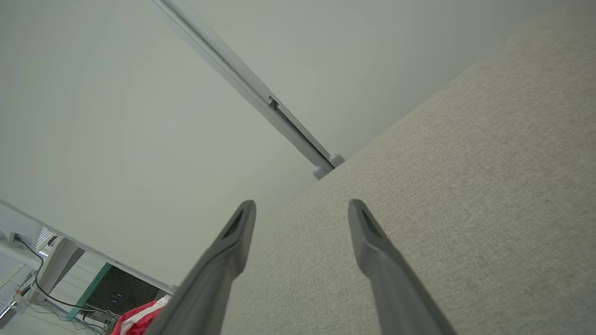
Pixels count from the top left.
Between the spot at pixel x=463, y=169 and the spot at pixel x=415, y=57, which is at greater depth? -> The spot at pixel x=415, y=57 sits farther back.
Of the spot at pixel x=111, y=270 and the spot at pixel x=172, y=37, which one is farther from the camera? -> My answer is the spot at pixel x=111, y=270.
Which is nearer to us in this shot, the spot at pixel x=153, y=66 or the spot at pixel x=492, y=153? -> I'd say the spot at pixel x=492, y=153.
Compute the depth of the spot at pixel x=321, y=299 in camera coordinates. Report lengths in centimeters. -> Looks like 23.3 cm.
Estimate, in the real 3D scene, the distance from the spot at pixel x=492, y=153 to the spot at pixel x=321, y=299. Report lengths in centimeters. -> About 21.6 cm apart.
